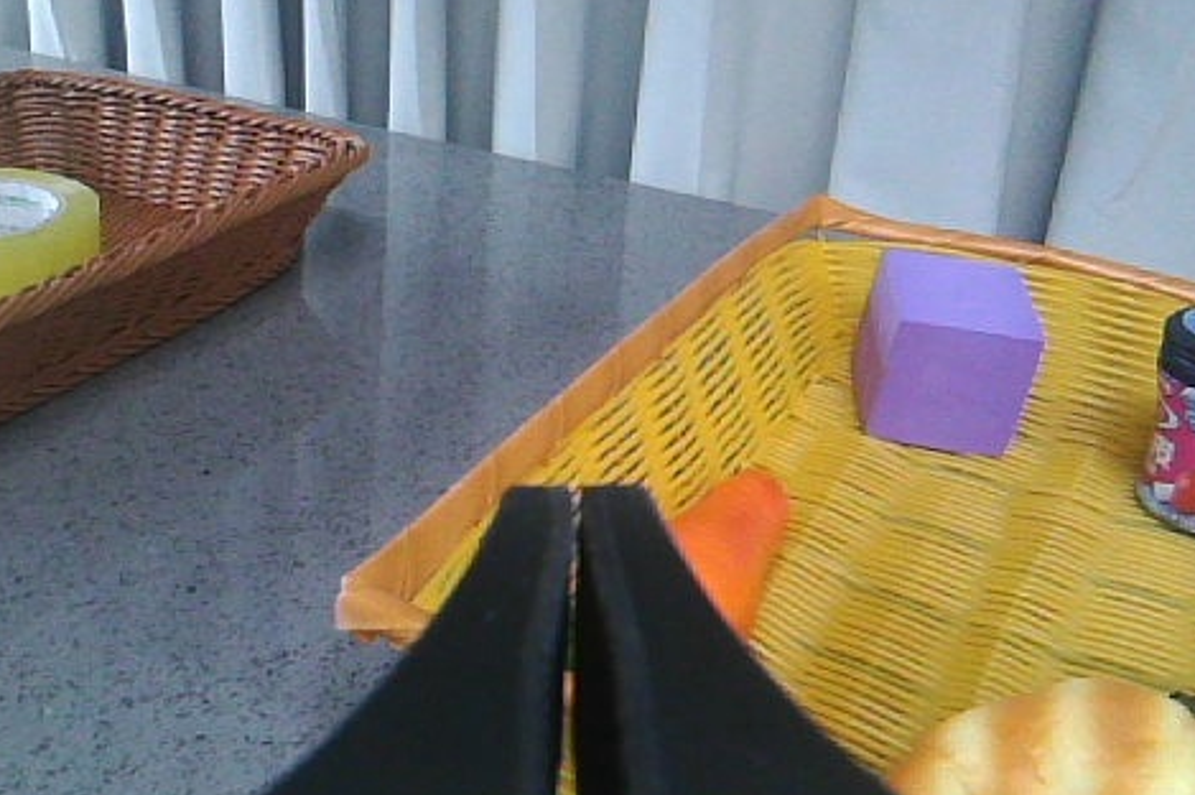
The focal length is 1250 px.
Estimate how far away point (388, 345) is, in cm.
58.2
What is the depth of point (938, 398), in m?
0.51
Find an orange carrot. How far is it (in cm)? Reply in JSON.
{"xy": [727, 536], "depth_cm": 39.3}
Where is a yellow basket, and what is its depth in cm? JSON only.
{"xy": [944, 582], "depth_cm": 44.0}
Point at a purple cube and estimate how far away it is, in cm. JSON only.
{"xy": [949, 345], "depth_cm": 49.5}
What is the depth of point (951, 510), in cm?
48.2
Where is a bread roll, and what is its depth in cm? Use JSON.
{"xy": [1089, 773], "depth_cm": 29.8}
